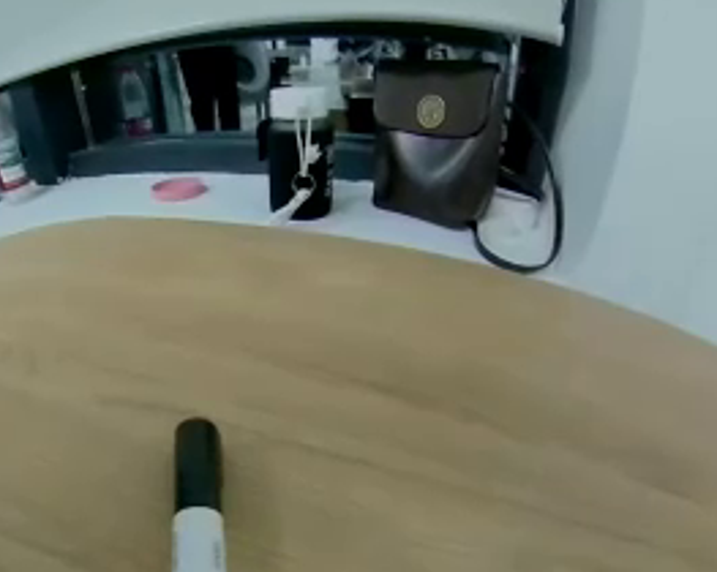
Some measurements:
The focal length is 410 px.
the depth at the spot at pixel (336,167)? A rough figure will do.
approximately 29 in
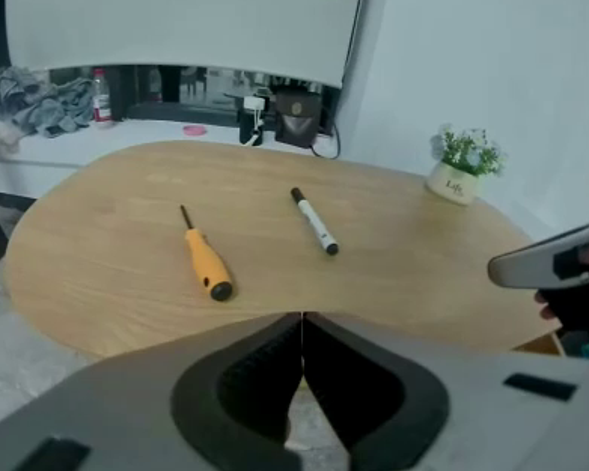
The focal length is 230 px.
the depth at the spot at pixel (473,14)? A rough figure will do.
approximately 15 in
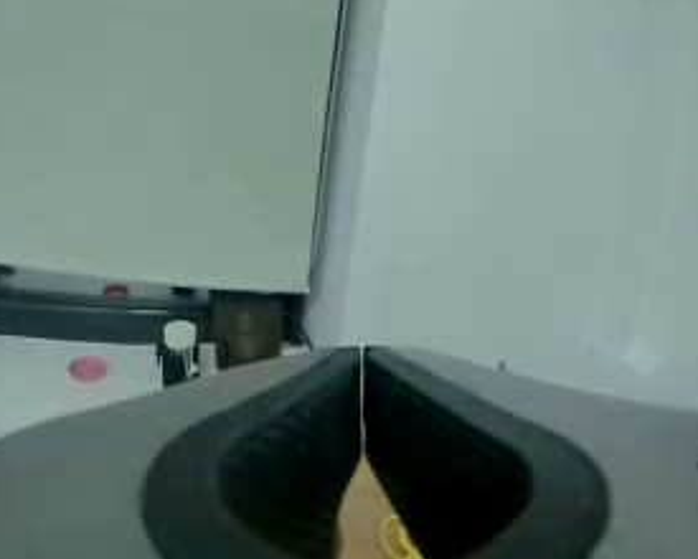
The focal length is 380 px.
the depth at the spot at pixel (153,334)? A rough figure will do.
approximately 39 in
